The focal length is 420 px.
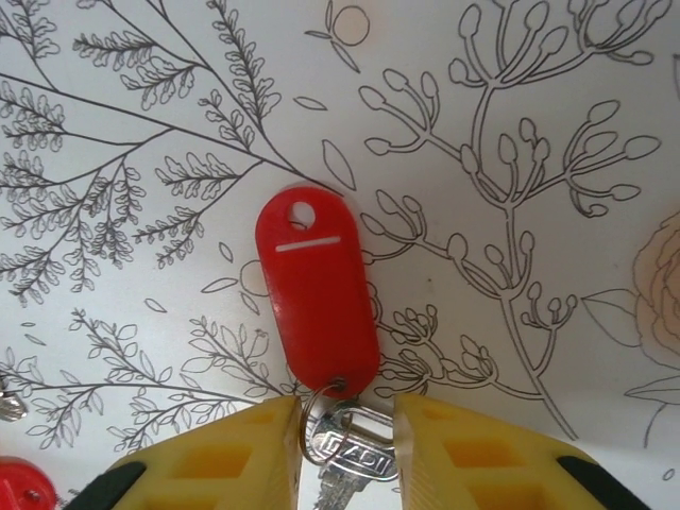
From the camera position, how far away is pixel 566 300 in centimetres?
8.6

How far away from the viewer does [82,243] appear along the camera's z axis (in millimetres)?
98

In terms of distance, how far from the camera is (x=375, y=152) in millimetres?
83

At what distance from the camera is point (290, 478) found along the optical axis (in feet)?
0.258

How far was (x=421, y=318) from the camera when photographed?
0.091m

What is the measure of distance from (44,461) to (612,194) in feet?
0.530

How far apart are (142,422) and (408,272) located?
3.24 inches

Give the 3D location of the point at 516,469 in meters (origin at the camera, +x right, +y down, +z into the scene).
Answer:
(0.026, 0.032, 0.061)

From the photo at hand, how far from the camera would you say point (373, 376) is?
95mm

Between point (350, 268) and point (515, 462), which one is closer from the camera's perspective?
point (515, 462)

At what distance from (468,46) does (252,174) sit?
0.159ft

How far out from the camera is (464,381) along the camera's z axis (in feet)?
0.309

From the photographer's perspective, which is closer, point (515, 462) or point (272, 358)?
point (515, 462)

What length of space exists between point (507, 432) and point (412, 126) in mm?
58

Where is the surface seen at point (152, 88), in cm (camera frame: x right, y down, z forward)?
(-3.9, -3.4, 8.5)

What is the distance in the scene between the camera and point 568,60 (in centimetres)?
7.3
